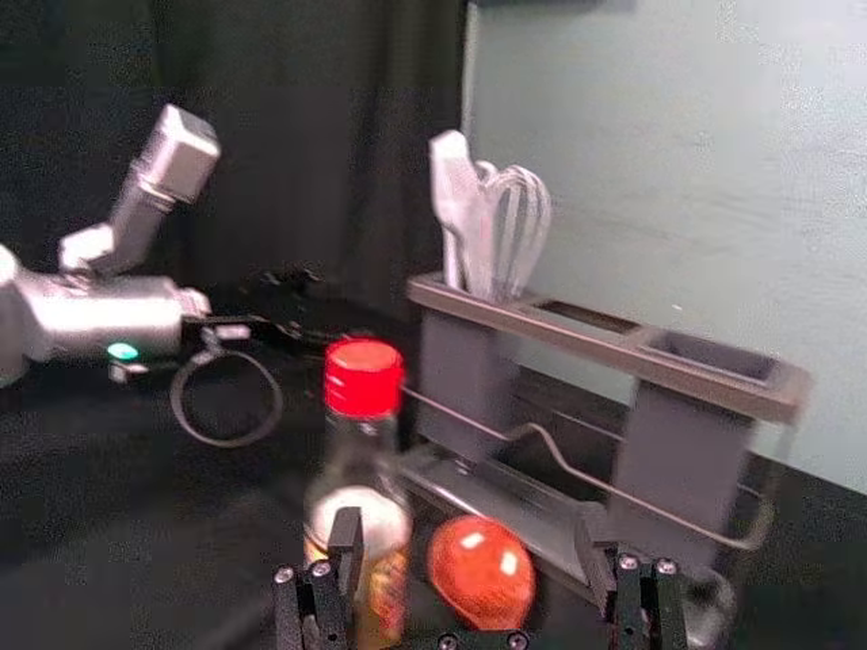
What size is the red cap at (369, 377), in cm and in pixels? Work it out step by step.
True span ≈ 3.0 cm
Edges: (325, 377), (401, 377)
Span in pixels = 401 − 325 = 76 px
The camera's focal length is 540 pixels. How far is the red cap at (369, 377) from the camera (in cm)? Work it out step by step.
Depth = focal length × true span ÷ span in pixels = 540 × 3.0 ÷ 76 = 21.3 cm
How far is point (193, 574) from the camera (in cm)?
31.7
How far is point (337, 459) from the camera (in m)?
0.222
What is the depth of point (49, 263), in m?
0.700
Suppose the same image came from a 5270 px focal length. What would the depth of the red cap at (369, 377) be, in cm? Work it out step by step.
Depth = focal length × true span ÷ span in pixels = 5270 × 3.0 ÷ 76 = 208.0 cm
